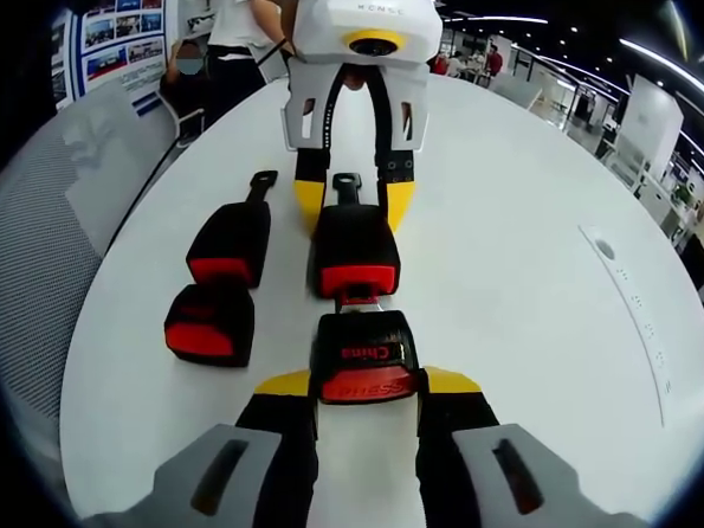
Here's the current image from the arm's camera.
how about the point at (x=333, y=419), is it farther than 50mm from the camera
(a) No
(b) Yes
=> b
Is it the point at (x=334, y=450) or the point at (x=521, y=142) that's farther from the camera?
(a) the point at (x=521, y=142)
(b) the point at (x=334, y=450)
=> a
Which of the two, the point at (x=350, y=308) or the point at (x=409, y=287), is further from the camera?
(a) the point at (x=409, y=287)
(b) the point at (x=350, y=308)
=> a
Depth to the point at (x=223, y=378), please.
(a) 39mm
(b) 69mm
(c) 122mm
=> c
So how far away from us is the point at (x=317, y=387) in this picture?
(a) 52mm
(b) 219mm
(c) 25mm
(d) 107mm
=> d
